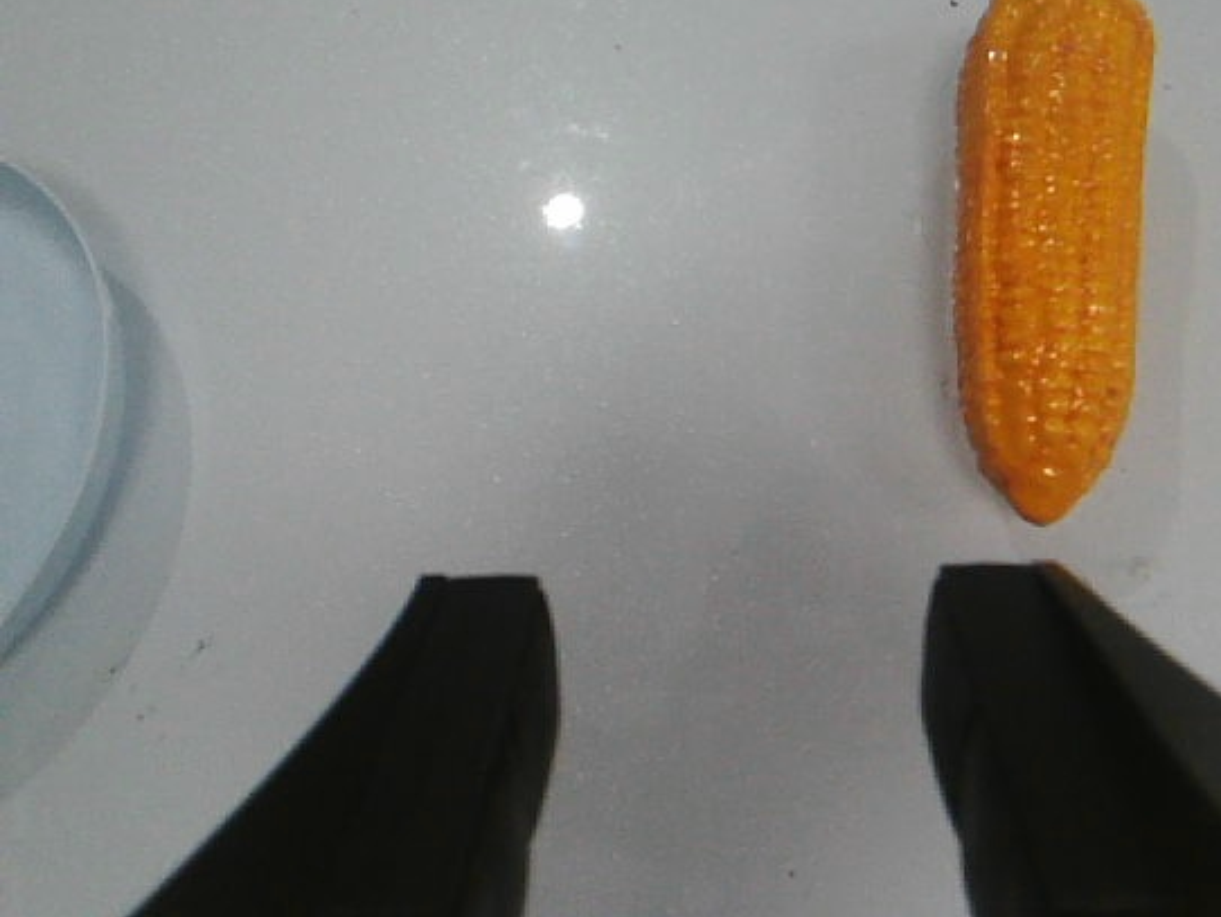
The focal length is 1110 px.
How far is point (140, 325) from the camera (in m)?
0.324
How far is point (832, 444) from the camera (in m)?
0.283
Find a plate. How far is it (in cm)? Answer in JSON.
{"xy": [61, 384], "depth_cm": 32.0}
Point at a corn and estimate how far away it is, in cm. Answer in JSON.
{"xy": [1059, 57], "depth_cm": 26.7}
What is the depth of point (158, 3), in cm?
37.0
